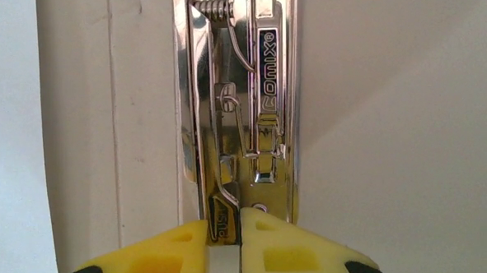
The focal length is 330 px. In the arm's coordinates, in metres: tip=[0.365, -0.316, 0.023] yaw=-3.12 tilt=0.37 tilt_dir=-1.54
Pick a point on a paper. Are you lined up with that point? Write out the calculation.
Paper: at (7, 267)
Where the gripper would land: (223, 228)
Gap right in the picture ≈ -0.073 m
Gap up in the picture ≈ -0.019 m
Picture right, in the arm's axes = (cos(yaw), sin(yaw)) = (cos(-3.12), sin(-3.12)) = (-1.000, -0.022)
Picture up, in the arm's axes = (-sin(yaw), cos(yaw)) = (0.022, -1.000)
Move = gap right · picture right + gap up · picture up = -0.073 · (-1.000, -0.022) + (-0.019) · (0.022, -1.000) = (0.073, 0.021) m
Target = tip + move = (0.365, -0.316) + (0.073, 0.021) = (0.438, -0.295) m
Distance to move = √(0.073² + 0.021²) = 0.076 m
Lined up (within 0.02 m)? 0.076 ≥ 0.02, so no
